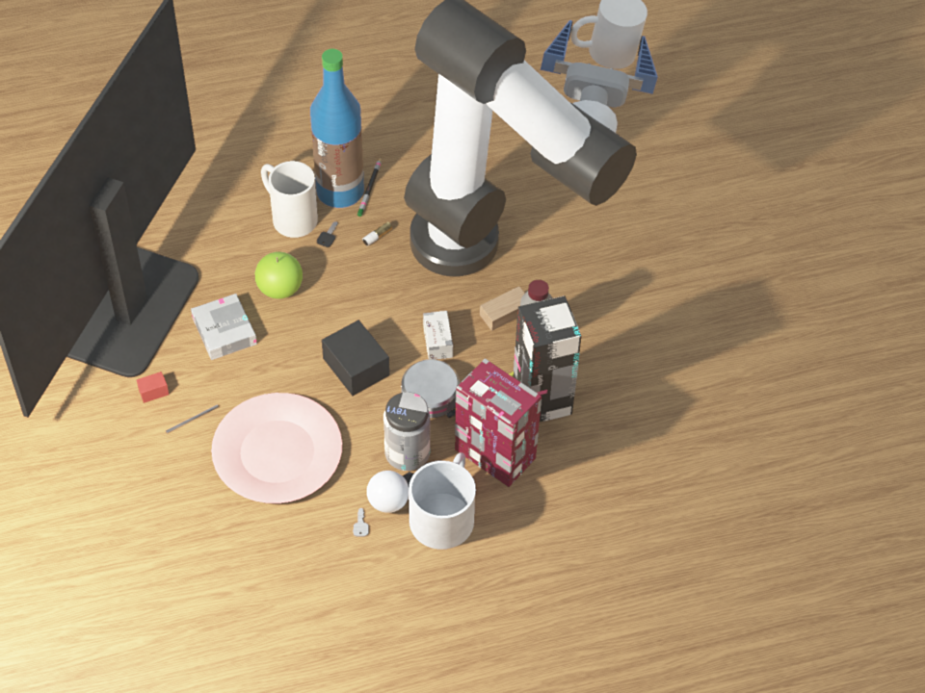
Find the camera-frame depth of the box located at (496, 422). 252 cm
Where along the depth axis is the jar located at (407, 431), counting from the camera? 256 cm
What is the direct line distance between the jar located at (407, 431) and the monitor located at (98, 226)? 52 cm
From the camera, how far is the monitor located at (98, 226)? 259 cm
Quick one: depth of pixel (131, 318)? 277 cm
